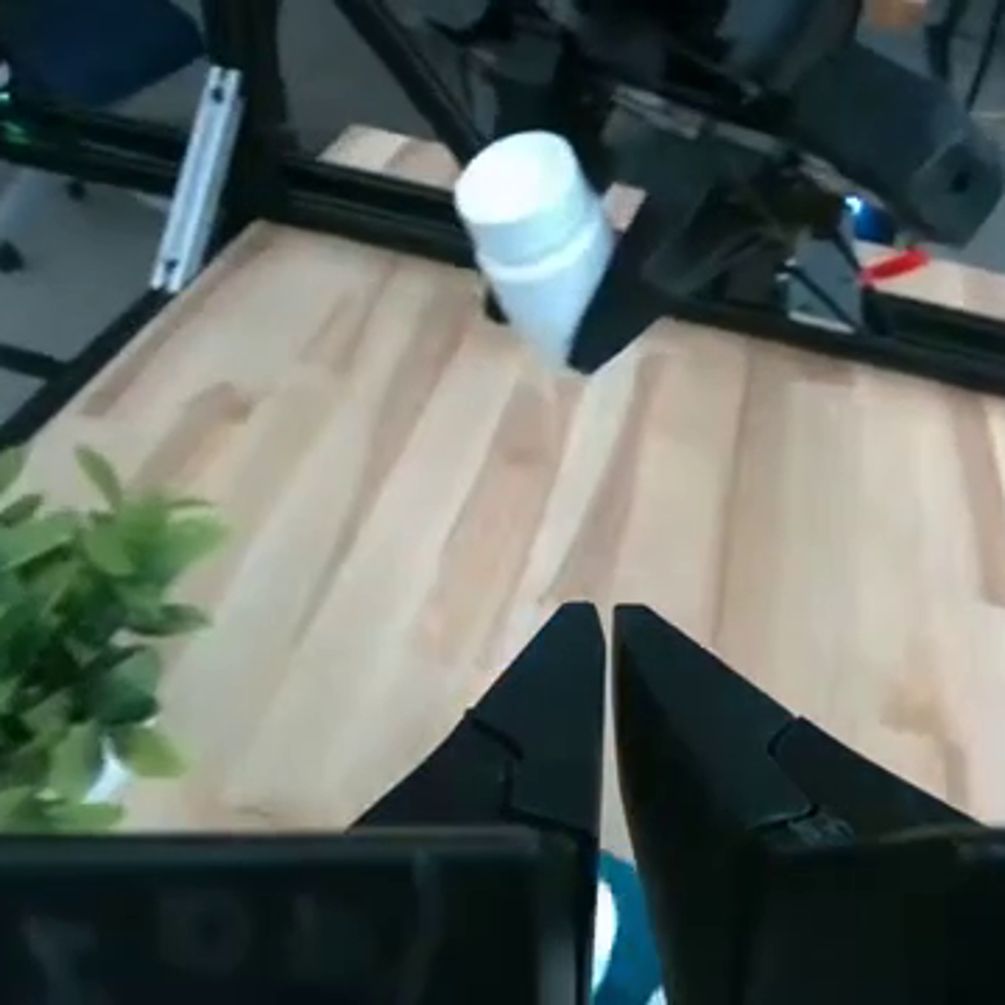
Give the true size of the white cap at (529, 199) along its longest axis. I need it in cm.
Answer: ~5.4 centimeters
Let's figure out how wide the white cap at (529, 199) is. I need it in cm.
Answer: ~3.8 centimeters
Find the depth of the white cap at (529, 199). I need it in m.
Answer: ~0.251 meters
